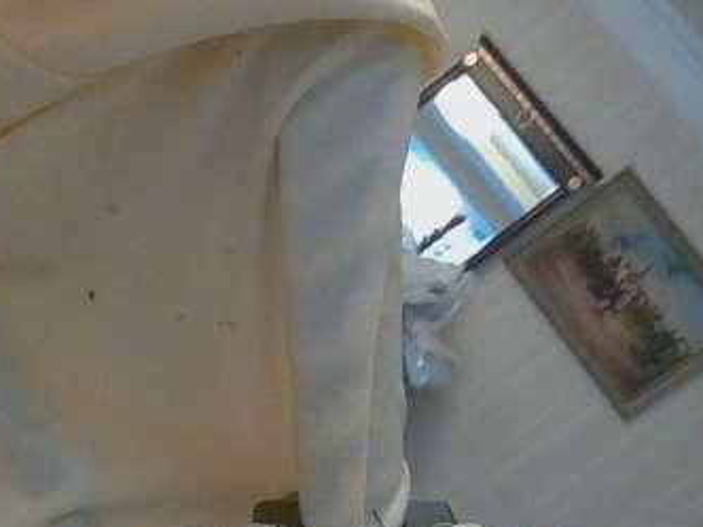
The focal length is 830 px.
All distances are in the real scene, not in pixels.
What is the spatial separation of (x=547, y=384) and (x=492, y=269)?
512mm

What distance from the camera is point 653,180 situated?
3.39 meters

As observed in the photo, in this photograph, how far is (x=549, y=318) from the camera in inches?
132.85

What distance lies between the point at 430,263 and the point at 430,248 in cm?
30.4

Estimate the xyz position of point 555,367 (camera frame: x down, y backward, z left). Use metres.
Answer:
(0.421, -3.358, -0.817)

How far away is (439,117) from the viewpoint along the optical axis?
11.358 ft

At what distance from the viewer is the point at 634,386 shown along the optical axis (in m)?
3.31

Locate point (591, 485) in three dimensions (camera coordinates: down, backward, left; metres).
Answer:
(0.889, -3.295, -0.955)

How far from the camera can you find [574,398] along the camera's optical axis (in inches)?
131.39

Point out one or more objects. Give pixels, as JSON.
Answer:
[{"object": "clothes", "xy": [170, 238]}]

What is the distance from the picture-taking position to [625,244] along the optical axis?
3363mm

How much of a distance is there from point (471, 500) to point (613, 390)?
0.71 m

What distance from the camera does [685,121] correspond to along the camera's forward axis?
3.40 metres

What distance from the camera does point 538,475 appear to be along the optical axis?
10.898 feet
